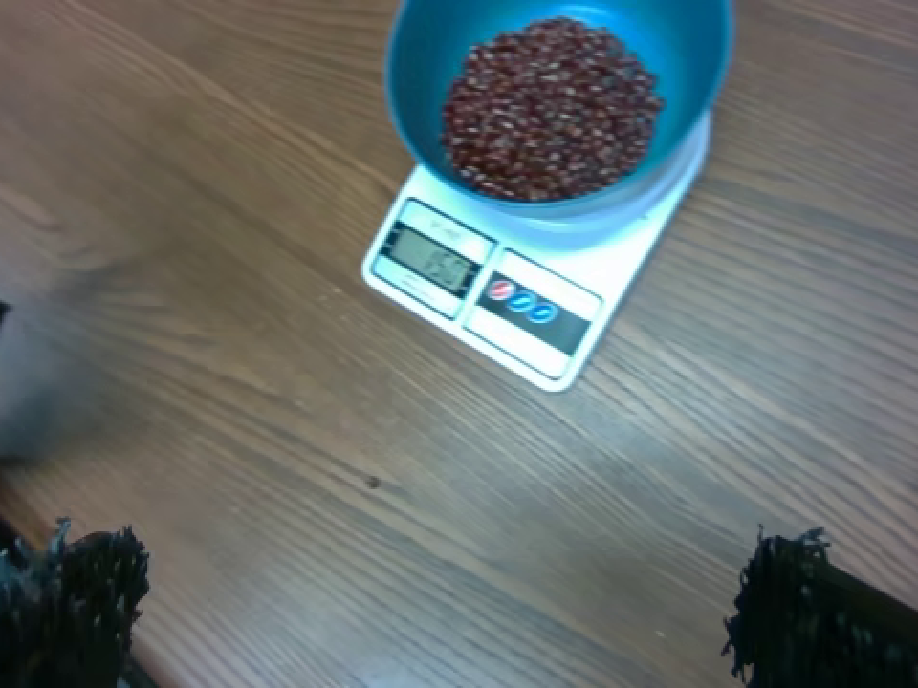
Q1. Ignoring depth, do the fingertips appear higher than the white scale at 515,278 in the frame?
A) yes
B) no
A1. B

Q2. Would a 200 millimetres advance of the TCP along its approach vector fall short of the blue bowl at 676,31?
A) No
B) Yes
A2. B

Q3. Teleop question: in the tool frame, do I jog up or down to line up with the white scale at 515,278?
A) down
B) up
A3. A

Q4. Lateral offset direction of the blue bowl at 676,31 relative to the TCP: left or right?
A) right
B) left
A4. A

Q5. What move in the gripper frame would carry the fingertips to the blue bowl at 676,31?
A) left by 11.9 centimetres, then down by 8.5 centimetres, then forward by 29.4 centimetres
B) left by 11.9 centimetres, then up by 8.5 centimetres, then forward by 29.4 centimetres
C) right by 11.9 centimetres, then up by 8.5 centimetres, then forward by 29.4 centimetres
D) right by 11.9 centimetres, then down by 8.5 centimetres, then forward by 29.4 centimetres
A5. C

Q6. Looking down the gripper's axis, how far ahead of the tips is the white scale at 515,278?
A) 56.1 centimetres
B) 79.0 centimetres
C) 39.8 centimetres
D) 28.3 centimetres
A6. D

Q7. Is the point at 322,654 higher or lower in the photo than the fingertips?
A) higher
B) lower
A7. B

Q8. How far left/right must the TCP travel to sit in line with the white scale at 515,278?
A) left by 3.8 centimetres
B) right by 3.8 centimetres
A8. B

